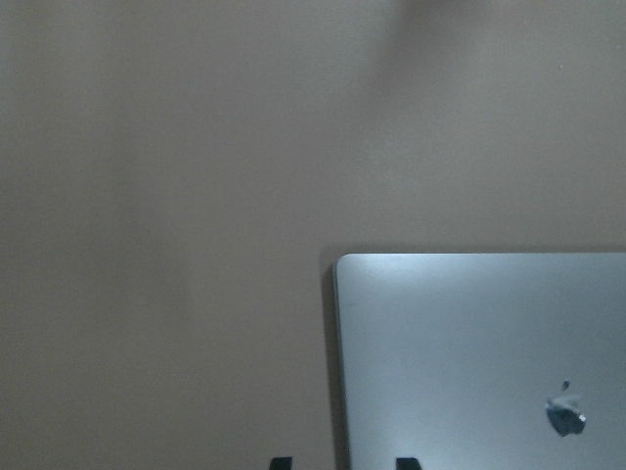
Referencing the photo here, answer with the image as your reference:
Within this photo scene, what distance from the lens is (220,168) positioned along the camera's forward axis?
303mm

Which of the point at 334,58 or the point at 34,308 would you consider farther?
the point at 334,58

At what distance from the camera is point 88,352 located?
26.0cm

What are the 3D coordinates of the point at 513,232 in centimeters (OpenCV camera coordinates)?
(15.2, -0.4, 34.7)

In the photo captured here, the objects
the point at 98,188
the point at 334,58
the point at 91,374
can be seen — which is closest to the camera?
the point at 91,374

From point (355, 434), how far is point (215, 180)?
0.598 ft

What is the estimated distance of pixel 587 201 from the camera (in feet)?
1.22

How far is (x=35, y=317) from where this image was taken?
0.26m

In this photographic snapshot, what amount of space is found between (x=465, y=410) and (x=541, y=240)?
0.15 m

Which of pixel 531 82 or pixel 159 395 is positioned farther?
pixel 531 82

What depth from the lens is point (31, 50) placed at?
0.29 meters

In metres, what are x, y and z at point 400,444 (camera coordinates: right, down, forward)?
(0.054, 0.128, 0.282)

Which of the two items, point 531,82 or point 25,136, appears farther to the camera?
point 531,82

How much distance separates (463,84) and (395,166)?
0.324ft

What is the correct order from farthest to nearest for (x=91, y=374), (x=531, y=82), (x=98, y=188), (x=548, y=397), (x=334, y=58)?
(x=531, y=82) > (x=334, y=58) > (x=548, y=397) > (x=98, y=188) > (x=91, y=374)

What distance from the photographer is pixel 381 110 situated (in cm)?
34.3

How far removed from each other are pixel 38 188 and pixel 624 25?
1.701ft

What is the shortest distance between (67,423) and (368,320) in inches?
7.23

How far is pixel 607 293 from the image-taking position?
1.135 feet

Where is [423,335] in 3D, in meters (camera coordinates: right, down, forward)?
(0.073, 0.065, 0.302)

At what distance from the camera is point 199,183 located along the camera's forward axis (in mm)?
297

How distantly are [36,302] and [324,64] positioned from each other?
0.25 m

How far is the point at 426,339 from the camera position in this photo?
0.30 m
